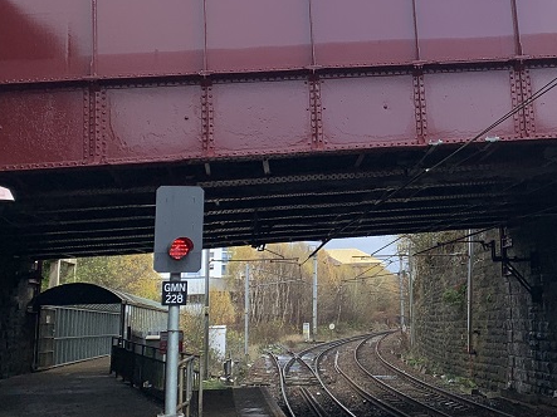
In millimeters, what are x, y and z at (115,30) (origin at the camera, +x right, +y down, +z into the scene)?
(-2354, -2595, 13534)

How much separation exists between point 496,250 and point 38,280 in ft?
53.1

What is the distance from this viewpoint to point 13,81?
44.5 feet

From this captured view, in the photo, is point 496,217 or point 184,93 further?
point 496,217

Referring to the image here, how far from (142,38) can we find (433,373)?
26.3m

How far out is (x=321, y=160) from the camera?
15445 mm

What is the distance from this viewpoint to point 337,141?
13234 millimetres

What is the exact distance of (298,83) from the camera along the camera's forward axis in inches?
524

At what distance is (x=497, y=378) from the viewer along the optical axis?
28619mm

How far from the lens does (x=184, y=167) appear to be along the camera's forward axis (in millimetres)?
15311

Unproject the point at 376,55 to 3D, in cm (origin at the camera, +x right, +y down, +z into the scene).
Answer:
(142, -222, 1314)

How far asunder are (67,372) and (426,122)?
79.0 ft

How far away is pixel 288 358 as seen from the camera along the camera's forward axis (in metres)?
50.2

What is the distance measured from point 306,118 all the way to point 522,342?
15.5 metres

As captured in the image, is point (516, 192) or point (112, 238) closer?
point (516, 192)

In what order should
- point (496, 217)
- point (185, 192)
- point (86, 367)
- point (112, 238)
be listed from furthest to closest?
point (86, 367)
point (112, 238)
point (496, 217)
point (185, 192)

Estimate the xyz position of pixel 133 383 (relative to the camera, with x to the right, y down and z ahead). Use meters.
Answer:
(-3.47, 4.26, 24.04)

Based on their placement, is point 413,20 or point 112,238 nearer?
point 413,20

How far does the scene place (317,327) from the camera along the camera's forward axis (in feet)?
268

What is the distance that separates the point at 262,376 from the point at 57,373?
28.7 ft

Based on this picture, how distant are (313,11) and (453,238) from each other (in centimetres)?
2388

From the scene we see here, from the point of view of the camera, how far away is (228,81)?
1341 centimetres

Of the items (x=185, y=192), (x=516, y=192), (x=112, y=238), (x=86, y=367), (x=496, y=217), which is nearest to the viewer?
(x=185, y=192)
